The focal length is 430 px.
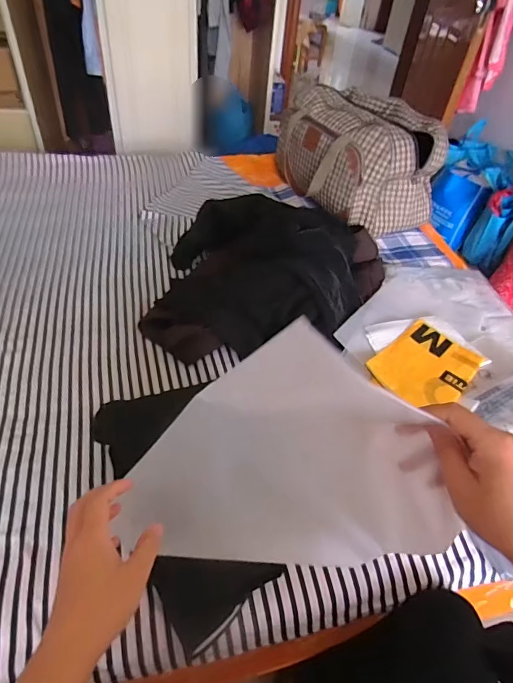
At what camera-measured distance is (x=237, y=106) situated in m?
2.008

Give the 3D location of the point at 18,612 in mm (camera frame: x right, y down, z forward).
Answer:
(-316, 359, 564)

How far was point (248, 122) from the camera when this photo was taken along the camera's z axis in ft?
7.241

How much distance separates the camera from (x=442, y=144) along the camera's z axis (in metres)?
1.169

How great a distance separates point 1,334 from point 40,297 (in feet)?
0.438

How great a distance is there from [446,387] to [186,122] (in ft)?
5.729

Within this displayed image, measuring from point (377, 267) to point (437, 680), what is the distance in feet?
2.812

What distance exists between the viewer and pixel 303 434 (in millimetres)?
488

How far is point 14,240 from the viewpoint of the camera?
1168mm

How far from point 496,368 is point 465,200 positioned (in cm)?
136.0

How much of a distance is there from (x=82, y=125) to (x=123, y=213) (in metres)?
1.145

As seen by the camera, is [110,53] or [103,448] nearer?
[103,448]

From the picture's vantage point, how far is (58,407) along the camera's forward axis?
818mm

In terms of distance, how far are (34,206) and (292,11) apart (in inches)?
68.80

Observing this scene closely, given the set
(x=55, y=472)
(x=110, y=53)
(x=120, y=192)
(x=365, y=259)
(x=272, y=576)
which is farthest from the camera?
(x=110, y=53)

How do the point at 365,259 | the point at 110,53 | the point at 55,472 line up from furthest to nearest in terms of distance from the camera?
the point at 110,53, the point at 365,259, the point at 55,472

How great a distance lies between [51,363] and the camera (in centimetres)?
90.0

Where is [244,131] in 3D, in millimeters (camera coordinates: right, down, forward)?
(-60, -1044, 2111)

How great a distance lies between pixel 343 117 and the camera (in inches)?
48.59

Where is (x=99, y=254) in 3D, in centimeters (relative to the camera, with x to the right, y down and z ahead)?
(-42.5, -23.7, 115.3)

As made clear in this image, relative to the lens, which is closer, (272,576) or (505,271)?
(272,576)

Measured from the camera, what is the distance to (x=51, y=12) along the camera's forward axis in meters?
1.707

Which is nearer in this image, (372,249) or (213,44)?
(372,249)
